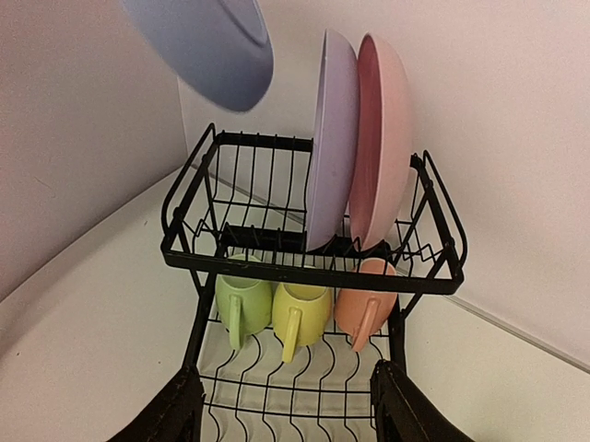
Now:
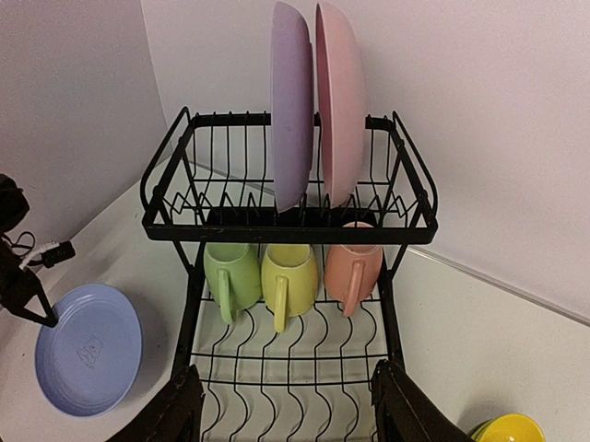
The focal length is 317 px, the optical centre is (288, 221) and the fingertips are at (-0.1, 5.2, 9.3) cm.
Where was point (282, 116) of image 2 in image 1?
[329, 160]
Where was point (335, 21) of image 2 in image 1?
[389, 61]
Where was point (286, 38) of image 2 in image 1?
[339, 72]
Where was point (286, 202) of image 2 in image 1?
[318, 244]
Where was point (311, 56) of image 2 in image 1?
[358, 90]
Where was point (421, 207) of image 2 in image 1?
[447, 255]
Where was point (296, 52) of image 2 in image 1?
[348, 90]
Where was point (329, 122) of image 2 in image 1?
[374, 169]
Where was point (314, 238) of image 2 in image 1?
[340, 283]
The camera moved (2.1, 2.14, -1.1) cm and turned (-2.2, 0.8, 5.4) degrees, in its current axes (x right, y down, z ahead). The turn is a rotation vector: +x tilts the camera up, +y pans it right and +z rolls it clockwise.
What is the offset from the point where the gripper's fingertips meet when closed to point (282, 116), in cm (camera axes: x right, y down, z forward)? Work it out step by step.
Same point in image 1: (329, 160)
Lens distortion: small
Without the rotation = (329, 160) rotated by (2.2, -0.8, -5.4) degrees = (318, 144)
Parallax in x = 318 - 282 = 36 px
Pixels from centre = 318 - 288 = 30 px
Depth = (focal length * move right - pixels from centre * move ahead) / parallax = (317 * 2.1 - 30 * (-1.1)) / 36 = (665.7 - (-33)) / 36 = 698.7 / 36 = 19.4 cm
Right of the camera: about -0.4 cm
Down from the camera: about -6.7 cm
From the fingertips = (right, down, depth) - fingertips = (-0.4, -6.7, 19.4) - (-0.1, 5.2, 9.3) = (-0.3, -11.9, 10.1) cm
Between the fingers? no
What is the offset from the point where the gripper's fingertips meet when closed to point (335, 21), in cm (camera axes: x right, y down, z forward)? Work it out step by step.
Same point in image 1: (389, 61)
Lens distortion: too large to triangulate
Depth: about 20.7 cm
Right of the camera: about 3.5 cm
Down from the camera: about -15.2 cm
From the fingertips = (right, down, depth) - fingertips = (3.5, -15.2, 20.7) - (-0.1, 5.2, 9.3) = (3.6, -20.4, 11.4) cm
Between the fingers? no
